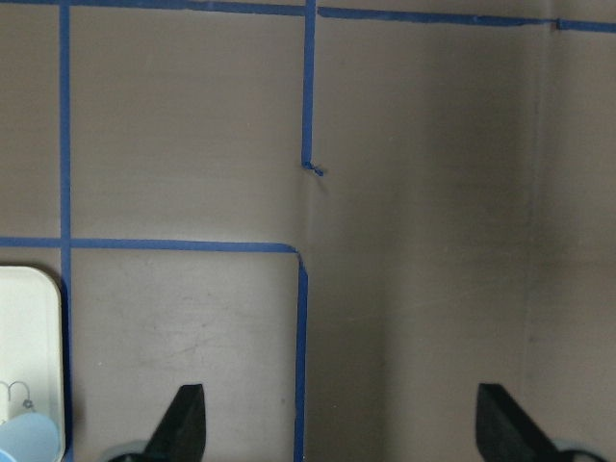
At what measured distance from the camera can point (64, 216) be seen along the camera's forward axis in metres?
0.448

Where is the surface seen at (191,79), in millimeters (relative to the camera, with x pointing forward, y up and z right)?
(444, 153, -119)

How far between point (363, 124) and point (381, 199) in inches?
3.09

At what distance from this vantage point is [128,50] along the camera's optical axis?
44.0 centimetres

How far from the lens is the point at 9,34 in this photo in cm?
43.4

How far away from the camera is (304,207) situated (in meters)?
0.457

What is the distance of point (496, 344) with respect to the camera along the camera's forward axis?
1.558ft

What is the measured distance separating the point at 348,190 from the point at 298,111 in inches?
3.71

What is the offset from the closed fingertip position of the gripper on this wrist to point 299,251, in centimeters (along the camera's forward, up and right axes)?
(30.0, 3.8, -2.3)

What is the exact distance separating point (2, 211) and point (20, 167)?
0.047m

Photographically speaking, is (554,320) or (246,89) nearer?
(246,89)

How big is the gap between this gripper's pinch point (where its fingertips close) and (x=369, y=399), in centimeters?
33.9

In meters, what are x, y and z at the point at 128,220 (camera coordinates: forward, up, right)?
(0.451, 0.012, -0.184)

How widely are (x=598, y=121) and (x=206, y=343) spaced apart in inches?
18.42

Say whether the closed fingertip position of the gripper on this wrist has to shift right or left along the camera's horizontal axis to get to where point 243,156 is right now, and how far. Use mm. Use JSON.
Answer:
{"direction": "left", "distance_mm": 80}

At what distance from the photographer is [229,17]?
0.442 metres

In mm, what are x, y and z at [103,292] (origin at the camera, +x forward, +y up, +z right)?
(455, -60, -211)

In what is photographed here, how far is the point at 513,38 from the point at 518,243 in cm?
20.9

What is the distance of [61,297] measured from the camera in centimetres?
45.4

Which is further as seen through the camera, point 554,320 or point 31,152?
point 554,320

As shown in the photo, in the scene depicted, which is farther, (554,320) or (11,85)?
(554,320)

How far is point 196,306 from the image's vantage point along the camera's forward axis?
460 mm

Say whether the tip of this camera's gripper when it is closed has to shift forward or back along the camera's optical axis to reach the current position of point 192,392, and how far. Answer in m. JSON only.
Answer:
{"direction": "back", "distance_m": 0.023}

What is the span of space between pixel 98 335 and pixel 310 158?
283 millimetres

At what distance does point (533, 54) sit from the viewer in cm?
45.6
